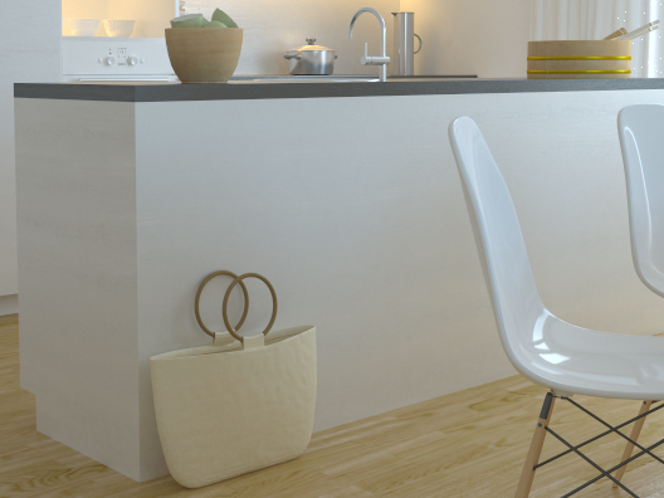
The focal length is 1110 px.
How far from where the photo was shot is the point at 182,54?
2.79 m

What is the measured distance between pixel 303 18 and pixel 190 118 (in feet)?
11.4

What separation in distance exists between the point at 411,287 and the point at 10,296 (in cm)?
194

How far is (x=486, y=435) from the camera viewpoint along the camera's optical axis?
3073mm

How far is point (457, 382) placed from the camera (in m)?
3.48

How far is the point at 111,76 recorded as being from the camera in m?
4.58

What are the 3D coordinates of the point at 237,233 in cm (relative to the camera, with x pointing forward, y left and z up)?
(281, 24, 4)

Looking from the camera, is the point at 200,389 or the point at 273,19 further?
the point at 273,19

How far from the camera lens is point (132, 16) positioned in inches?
197

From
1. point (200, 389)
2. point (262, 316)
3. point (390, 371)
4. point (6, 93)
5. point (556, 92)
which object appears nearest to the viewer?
point (200, 389)

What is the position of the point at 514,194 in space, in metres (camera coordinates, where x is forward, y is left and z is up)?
(3.57, -0.58, 0.18)

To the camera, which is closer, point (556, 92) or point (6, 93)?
point (556, 92)

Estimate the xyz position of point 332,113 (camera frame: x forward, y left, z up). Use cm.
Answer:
(298, 0, 36)

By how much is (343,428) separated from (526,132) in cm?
114

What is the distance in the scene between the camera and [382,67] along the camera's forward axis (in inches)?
125

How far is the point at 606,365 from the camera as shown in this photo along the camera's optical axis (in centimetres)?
208

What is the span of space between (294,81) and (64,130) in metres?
0.72

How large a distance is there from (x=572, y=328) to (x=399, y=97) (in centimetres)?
113

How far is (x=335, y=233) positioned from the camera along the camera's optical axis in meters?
3.04

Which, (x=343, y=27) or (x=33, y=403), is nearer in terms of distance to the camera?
(x=33, y=403)

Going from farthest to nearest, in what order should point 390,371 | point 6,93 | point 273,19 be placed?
point 273,19 → point 6,93 → point 390,371

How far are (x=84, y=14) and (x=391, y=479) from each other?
3.13 meters

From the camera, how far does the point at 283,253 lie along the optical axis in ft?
9.59
